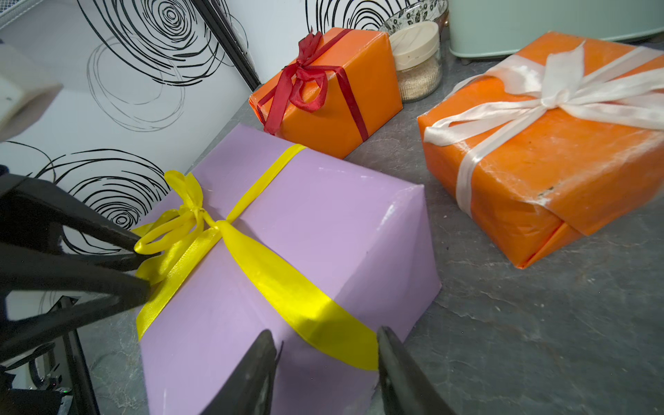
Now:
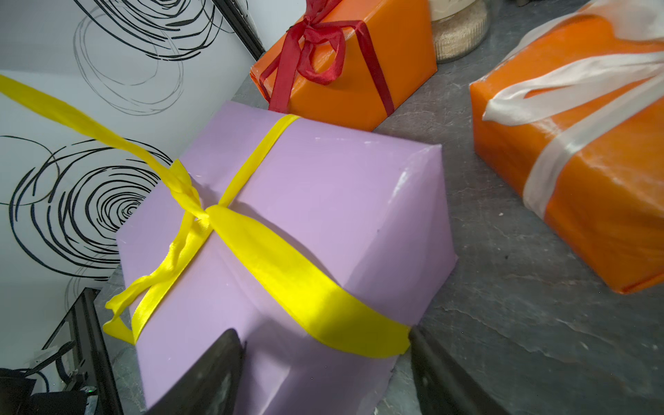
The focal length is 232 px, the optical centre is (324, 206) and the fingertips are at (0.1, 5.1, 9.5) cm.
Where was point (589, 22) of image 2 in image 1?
[491, 81]
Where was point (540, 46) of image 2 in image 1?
[462, 94]
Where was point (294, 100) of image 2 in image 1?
[285, 123]
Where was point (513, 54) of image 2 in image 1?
[446, 98]
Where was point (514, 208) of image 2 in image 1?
[454, 211]
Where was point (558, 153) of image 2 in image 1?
[469, 164]
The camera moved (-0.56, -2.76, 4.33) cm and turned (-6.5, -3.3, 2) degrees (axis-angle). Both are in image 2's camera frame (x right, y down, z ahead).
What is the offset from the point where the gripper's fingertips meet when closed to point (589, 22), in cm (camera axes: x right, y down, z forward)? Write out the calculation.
Same point in image 1: (491, 81)
Lens distortion: small
Without the rotation = (491, 81) rotated by (6.5, 3.3, -2) degrees = (521, 31)
Disparity in x = 521 − 589 = -68 px
Pixels from centre = 521 − 324 = 197 px
Depth = (focal length × move right − pixels from centre × move ahead) / disparity = (232 × (-0.56) − 197 × 4.33) / (-68) = (-129.92 − 853.01) / (-68) = -982.93 / (-68) = 14.5 cm
Right of the camera ≈ 16.6 cm
Down from the camera ≈ -10.7 cm
Offset = (right, down, depth) − fingertips = (16.6, -10.7, 14.5) − (0.1, 5.1, 9.5) = (16.5, -15.8, 5.0) cm
Between the fingers? no
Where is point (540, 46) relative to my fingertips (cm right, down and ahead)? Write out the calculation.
Same point in image 1: (462, 94)
Lens distortion: small
Without the rotation = (462, 94) rotated by (6.5, 3.3, -2) degrees = (486, 49)
Disparity in x = 486 − 540 = -54 px
Pixels from centre = 486 − 324 = 162 px
Depth = (focal length × move right − pixels from centre × move ahead) / disparity = (232 × (-0.56) − 162 × 4.33) / (-54) = (-129.92 − 701.46) / (-54) = -831.38 / (-54) = 15.4 cm
Right of the camera ≈ 14.3 cm
Down from the camera ≈ -9.9 cm
Offset = (right, down, depth) − fingertips = (14.3, -9.9, 15.4) − (0.1, 5.1, 9.5) = (14.2, -15.0, 5.9) cm
Between the fingers? no
